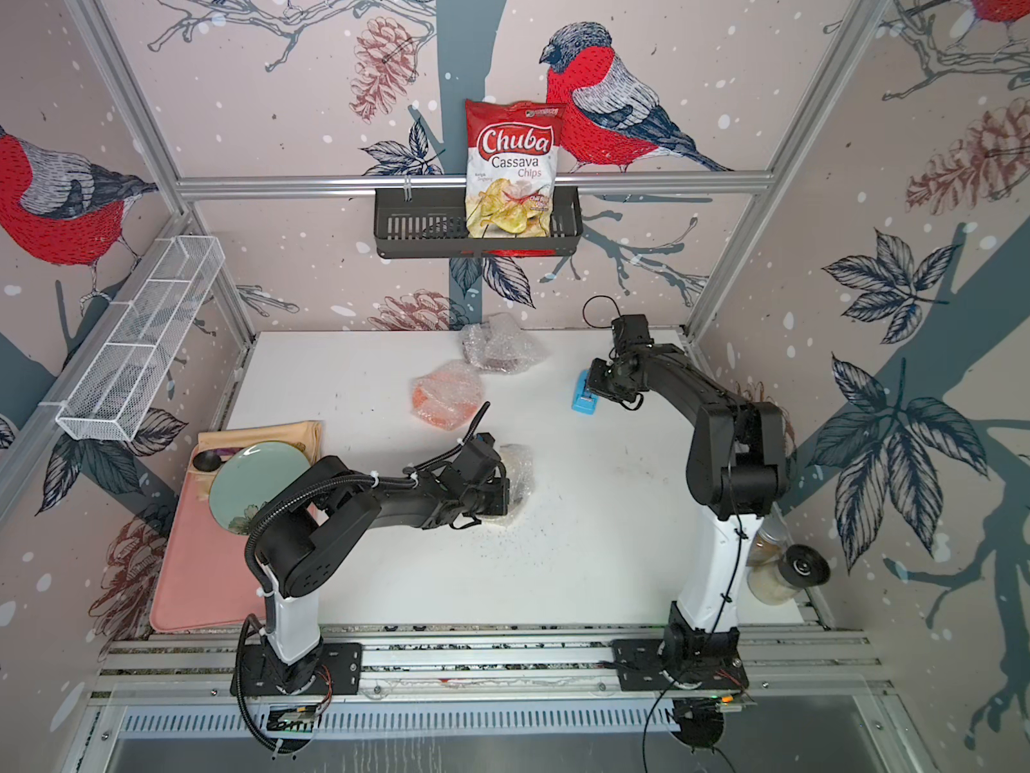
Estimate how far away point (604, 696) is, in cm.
72.6
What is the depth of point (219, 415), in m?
1.132
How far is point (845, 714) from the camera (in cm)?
72.2
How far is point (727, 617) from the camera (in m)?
0.633
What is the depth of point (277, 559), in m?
0.482
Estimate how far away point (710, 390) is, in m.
0.629
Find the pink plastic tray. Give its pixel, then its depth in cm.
(190, 597), 81.5 cm
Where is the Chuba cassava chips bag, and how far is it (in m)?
(510, 189), 0.873 m
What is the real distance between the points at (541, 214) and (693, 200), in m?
0.372
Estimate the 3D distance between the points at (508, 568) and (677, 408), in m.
0.416
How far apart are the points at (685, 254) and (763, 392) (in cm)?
35.1
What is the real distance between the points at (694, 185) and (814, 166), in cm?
21.5
